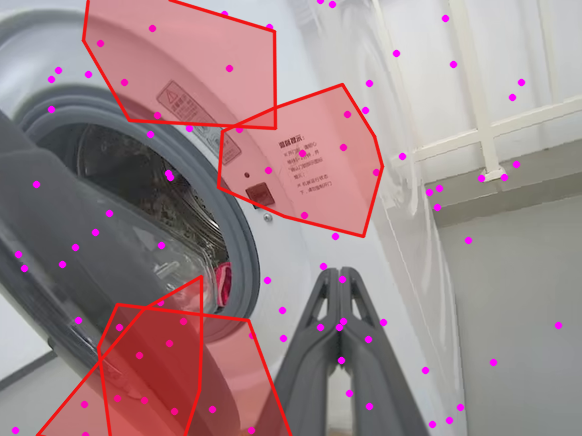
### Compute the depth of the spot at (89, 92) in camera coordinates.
12.3 inches

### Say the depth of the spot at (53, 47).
11.7 inches

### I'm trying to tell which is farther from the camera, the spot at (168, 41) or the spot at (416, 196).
The spot at (416, 196)

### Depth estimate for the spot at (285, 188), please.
10.6 inches

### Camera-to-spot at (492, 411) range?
17.4 inches

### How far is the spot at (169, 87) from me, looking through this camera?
11.1 inches

